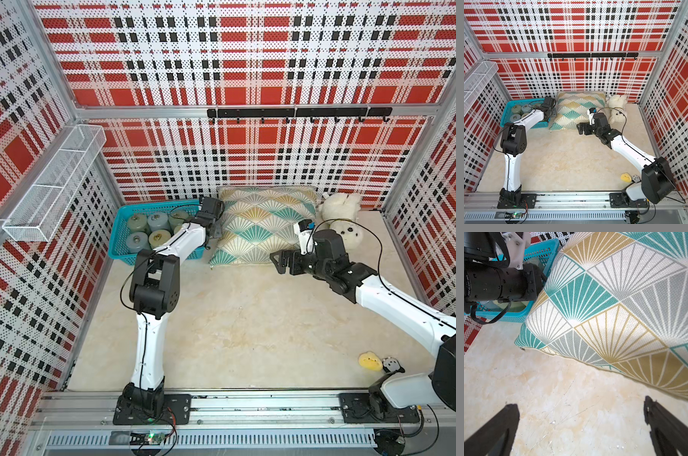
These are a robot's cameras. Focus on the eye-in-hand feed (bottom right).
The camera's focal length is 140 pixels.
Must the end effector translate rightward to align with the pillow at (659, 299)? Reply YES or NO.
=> YES
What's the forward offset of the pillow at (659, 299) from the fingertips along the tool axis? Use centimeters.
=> 9.2 cm
